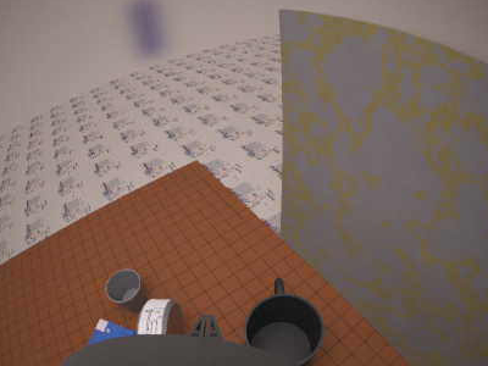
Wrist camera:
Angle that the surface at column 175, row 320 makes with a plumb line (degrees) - 0 degrees
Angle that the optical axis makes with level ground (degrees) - 40 degrees
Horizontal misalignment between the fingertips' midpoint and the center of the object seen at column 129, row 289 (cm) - 19.5 cm
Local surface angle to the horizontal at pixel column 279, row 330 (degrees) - 0 degrees
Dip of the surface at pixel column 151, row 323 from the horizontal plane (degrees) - 5 degrees
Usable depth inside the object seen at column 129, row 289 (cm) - 4.2 cm
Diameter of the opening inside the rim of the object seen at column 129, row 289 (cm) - 5.0 cm
